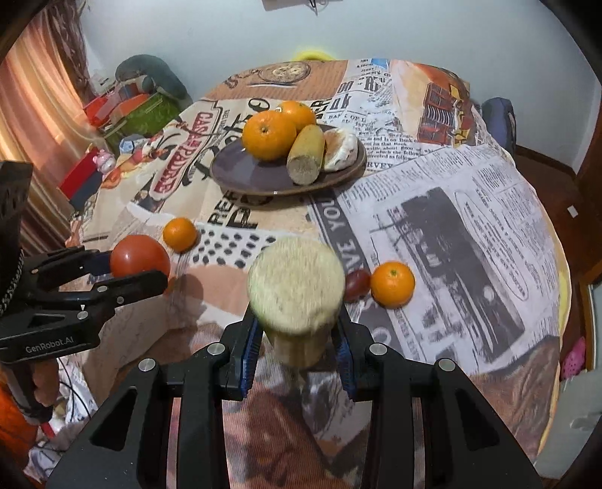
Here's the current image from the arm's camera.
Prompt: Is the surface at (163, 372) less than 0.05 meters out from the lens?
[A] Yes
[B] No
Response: B

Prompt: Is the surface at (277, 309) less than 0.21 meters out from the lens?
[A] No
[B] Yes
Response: B

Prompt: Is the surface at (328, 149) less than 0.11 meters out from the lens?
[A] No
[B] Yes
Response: A

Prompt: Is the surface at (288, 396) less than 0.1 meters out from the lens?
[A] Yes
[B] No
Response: B

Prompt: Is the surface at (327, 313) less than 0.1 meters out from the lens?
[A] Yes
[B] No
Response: A

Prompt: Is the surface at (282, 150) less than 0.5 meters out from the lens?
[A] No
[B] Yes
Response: B

